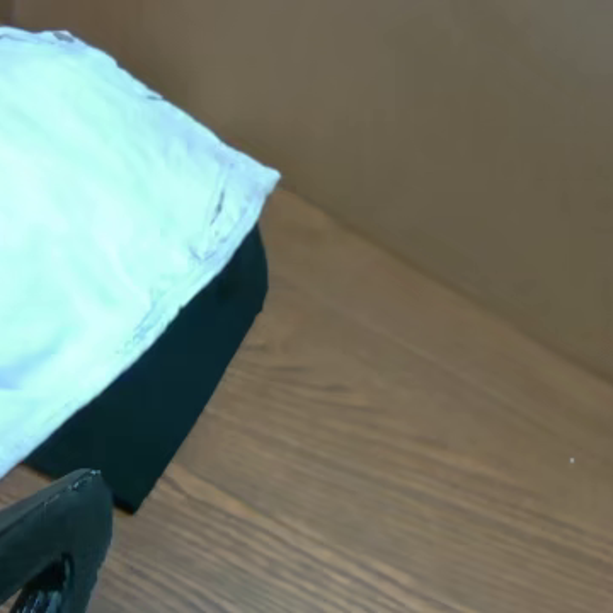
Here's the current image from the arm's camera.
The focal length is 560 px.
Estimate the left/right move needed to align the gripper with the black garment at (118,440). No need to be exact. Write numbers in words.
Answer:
Twelve centimetres left.
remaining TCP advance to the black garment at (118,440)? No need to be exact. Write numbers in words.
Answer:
Fourteen centimetres.
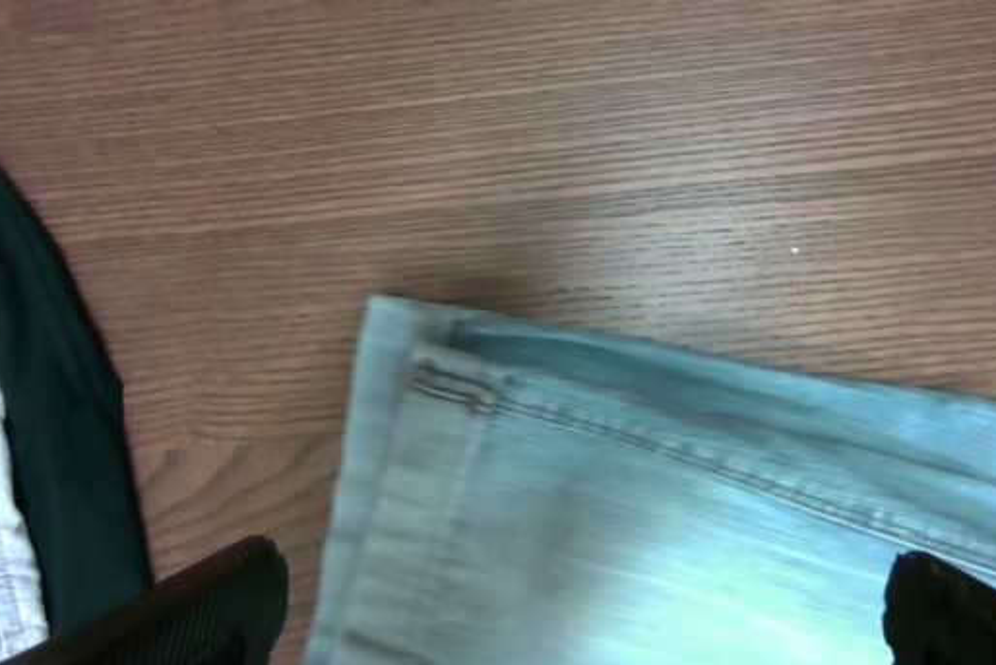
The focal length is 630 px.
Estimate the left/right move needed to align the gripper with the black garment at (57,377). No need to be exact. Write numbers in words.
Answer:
Twenty-two centimetres left.
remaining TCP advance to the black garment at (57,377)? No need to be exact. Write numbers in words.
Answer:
Fifteen centimetres.
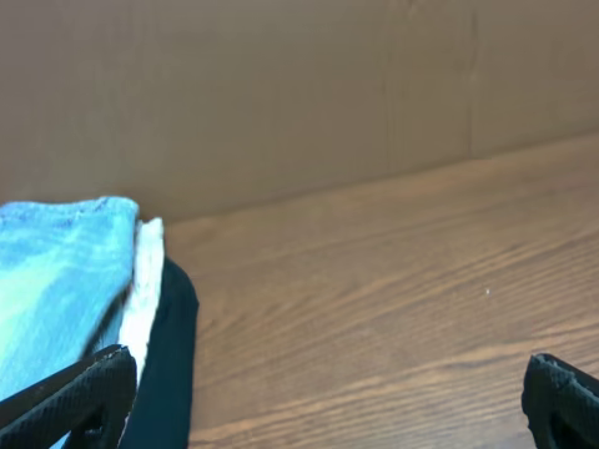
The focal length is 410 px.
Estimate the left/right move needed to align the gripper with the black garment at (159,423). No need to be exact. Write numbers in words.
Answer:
Thirteen centimetres left.
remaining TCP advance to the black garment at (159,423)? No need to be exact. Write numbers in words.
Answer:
Thirteen centimetres.
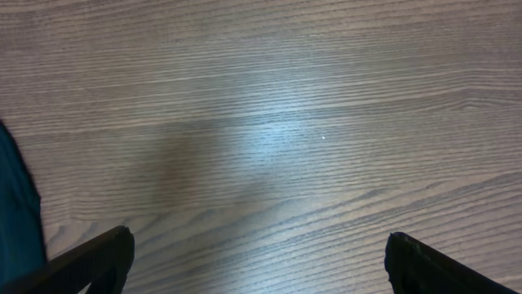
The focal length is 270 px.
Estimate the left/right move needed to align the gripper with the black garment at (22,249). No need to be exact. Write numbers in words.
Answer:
Twenty-three centimetres left.
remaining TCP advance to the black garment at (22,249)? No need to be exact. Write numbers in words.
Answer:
Eleven centimetres.
